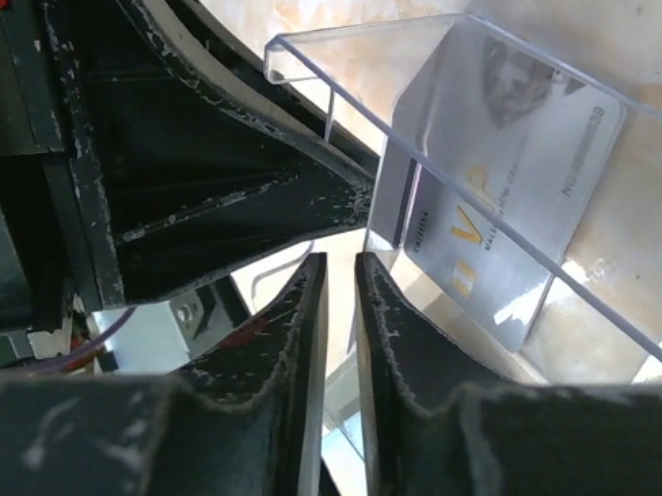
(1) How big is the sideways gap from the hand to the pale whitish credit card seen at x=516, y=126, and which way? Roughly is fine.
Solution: right: 2in
